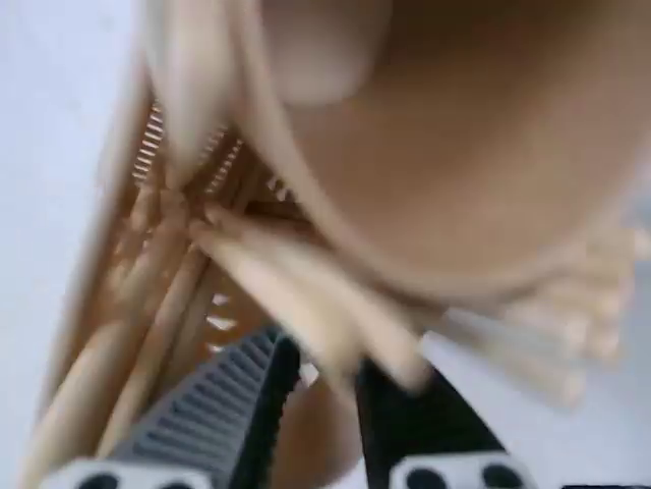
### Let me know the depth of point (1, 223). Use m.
0.281 m

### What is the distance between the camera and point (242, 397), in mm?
97 mm

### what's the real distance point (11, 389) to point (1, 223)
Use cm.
10.6 cm

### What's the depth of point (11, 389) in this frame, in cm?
29.3 cm

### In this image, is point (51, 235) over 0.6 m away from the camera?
nope

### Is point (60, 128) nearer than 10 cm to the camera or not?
nope

